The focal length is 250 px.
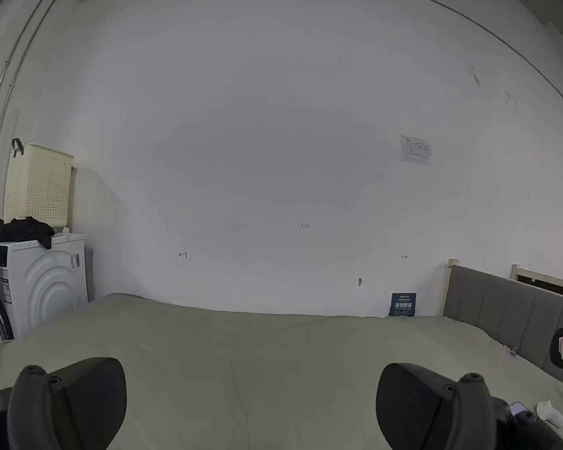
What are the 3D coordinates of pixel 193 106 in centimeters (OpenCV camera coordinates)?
(-48.2, -69.5, 124.6)

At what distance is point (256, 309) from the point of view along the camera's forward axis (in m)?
1.246

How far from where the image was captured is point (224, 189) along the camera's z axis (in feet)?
4.113

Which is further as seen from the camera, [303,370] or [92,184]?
[92,184]

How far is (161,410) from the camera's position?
0.403 m

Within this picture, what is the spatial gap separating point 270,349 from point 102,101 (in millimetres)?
1769

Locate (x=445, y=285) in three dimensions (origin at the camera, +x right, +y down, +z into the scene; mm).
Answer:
(1026, 345, 1282)

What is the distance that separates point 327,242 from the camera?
1283mm

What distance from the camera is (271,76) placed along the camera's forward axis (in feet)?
4.188

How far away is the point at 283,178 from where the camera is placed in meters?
1.273

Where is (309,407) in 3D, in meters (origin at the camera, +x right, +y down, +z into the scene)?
(0.083, 0.452, 0.494)

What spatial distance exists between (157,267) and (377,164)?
136.0 cm

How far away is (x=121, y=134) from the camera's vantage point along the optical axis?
3.991 ft

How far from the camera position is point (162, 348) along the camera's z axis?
0.686m

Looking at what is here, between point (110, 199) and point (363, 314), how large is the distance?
1.634 meters

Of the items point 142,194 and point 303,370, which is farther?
point 142,194

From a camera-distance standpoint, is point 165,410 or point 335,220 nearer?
point 165,410

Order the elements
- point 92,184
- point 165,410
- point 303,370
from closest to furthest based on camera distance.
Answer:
point 165,410
point 303,370
point 92,184

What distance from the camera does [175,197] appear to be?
123.8cm

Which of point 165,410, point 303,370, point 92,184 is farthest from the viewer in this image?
point 92,184

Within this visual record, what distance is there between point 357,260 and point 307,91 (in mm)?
998

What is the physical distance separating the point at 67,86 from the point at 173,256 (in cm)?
161.0

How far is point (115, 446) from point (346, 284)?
1.233 meters
